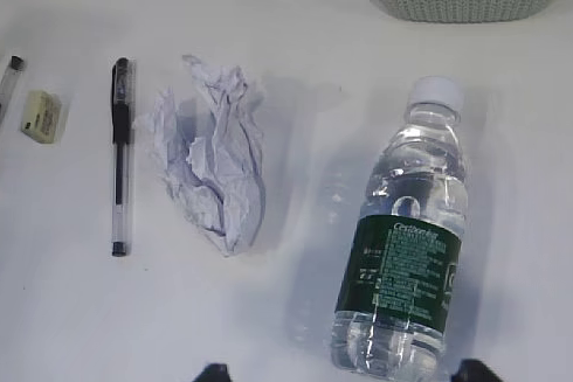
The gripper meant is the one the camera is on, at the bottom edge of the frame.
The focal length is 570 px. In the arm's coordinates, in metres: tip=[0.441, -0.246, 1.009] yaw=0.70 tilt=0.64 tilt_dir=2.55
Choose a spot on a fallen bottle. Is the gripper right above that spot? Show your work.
Fallen bottle: at (407, 273)
Spot straight below the gripper: (401, 372)
Gap right in the image: about 0.005 m
Gap up in the image: about 0.049 m
Image right, in the arm's axes = (cos(yaw), sin(yaw)) = (cos(0.70), sin(0.70)) = (0.765, 0.644)
Image up, in the arm's axes = (-sin(yaw), cos(yaw)) = (-0.644, 0.765)
Move = gap right * image right + gap up * image up = 0.005 * (0.765, 0.644) + 0.049 * (-0.644, 0.765) = (-0.028, 0.041) m
New position = tip + move = (0.441, -0.246) + (-0.028, 0.041) = (0.413, -0.205) m
Distance to move = sqrt((-0.028)^2 + 0.041^2) = 0.050 m
Lined up (within 0.02 m)? 0.050 >= 0.02, so no
